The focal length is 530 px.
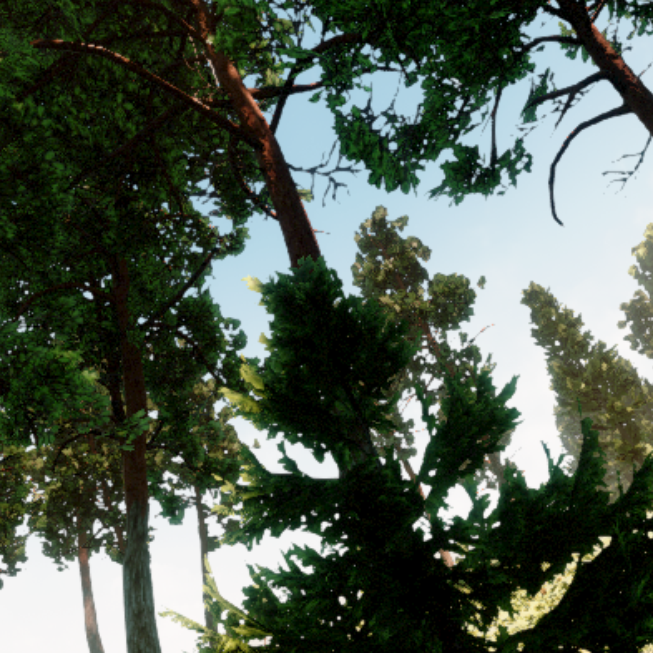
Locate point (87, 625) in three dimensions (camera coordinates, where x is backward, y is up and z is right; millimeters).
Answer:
(-36377, -22296, -17834)

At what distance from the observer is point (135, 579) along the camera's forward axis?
38.7 ft

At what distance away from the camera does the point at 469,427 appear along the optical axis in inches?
119

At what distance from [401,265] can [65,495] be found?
29395mm

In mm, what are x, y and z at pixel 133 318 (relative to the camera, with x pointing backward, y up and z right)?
(-15569, 128, -5619)

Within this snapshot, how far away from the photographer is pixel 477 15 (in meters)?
9.37

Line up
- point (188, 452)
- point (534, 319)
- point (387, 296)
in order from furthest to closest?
point (534, 319), point (387, 296), point (188, 452)

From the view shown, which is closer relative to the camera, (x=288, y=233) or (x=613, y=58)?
(x=288, y=233)

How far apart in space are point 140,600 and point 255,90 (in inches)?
463

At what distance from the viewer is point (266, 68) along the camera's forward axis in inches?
667

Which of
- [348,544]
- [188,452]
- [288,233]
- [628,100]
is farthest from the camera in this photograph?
[188,452]

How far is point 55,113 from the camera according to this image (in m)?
12.1

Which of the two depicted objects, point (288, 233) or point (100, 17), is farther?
point (100, 17)

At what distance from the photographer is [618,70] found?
11419mm

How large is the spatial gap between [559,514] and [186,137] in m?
13.0

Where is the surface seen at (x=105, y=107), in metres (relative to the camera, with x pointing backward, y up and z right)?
(-13.93, 5.23, -5.45)

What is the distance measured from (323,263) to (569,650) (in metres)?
2.18

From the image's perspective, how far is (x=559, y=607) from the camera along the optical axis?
2.42 metres

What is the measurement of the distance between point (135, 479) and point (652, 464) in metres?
13.3

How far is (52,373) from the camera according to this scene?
8280mm

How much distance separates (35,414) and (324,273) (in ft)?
25.6

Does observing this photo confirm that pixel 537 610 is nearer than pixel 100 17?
No

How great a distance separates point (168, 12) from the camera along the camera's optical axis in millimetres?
12572
